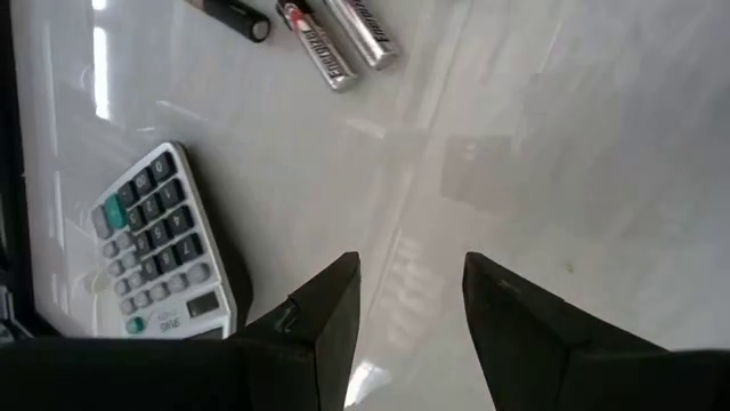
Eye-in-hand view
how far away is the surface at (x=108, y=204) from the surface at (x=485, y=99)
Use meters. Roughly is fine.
Approx. 0.25 m.
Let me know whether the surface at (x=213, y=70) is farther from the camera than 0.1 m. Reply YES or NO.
YES.
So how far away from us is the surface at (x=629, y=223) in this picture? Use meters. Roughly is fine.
Approx. 0.13 m.
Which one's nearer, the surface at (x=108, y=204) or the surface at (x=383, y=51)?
The surface at (x=383, y=51).
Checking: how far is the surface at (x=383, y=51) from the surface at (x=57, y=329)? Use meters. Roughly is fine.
Approx. 0.43 m.
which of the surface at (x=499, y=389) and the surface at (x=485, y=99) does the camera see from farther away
The surface at (x=485, y=99).
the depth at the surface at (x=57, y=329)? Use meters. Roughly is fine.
Approx. 0.37 m.
